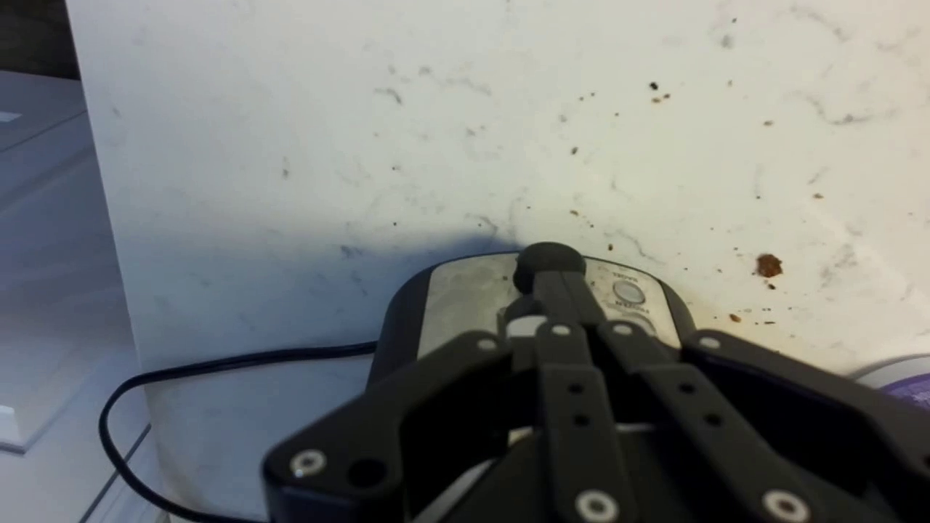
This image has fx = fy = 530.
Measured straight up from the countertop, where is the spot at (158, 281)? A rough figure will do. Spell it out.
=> Zero millimetres.
